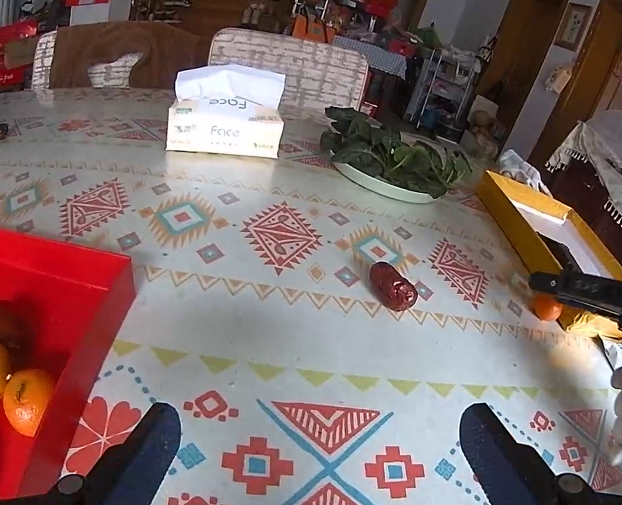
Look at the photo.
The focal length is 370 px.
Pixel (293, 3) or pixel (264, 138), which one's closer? pixel (264, 138)
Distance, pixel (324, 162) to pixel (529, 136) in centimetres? 287.5
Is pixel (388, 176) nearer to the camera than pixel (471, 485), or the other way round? pixel (471, 485)
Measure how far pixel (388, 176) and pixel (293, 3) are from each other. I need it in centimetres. 265.2
